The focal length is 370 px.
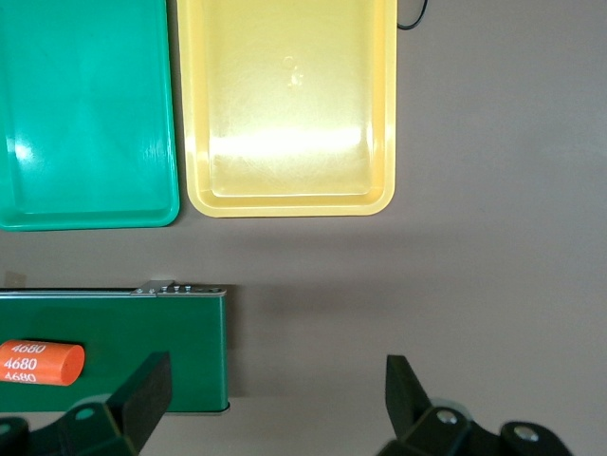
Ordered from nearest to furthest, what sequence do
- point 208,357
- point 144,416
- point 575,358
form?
point 144,416, point 208,357, point 575,358

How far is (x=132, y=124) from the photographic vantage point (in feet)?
1.581

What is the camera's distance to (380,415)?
1.752ft

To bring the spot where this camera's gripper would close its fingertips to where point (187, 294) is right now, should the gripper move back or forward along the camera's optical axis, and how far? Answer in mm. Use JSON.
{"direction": "forward", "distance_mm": 281}

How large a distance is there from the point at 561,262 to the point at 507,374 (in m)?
0.177

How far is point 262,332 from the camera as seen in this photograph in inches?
20.38

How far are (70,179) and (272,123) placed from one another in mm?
283

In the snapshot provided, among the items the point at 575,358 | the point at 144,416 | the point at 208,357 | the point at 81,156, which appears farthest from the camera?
the point at 575,358

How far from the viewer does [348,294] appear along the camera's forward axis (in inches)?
20.10

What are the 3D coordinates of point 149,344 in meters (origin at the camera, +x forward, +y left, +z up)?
(0.451, 0.193, -0.142)

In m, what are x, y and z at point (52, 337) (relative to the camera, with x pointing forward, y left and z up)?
(0.450, 0.314, -0.134)

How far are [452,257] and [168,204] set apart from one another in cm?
39.3

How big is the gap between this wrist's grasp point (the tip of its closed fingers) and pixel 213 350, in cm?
32.1

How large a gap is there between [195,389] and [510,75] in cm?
57.1

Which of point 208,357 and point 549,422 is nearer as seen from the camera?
point 208,357

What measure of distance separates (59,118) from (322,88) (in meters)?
0.351

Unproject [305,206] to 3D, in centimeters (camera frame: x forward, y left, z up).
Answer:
(47.4, 0.0, 3.0)

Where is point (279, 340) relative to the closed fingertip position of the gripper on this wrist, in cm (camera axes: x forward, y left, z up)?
(35.6, 2.7, -9.7)

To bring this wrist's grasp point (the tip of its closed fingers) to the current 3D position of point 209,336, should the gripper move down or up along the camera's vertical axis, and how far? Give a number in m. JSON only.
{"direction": "down", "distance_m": 0.072}

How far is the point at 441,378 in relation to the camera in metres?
0.526

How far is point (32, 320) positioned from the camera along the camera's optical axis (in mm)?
448

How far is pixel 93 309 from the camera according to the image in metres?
0.445

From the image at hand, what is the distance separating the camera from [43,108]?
48.0cm

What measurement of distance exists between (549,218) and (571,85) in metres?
0.175

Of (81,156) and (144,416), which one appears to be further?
(81,156)

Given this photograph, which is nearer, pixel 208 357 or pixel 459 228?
pixel 208 357

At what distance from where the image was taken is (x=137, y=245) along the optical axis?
503 millimetres
